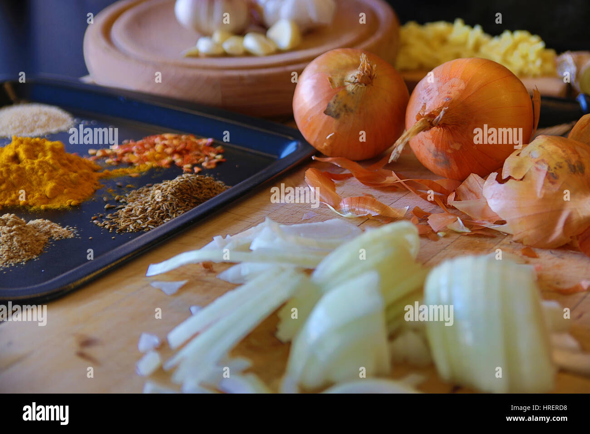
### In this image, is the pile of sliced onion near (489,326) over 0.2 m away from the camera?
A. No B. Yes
B.

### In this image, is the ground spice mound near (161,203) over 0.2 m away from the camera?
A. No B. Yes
B.

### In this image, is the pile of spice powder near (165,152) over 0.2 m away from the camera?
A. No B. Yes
B.

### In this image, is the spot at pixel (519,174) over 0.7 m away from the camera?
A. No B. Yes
A.

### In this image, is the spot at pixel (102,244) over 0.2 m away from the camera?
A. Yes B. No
A.

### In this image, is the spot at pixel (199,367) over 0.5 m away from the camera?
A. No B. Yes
A.

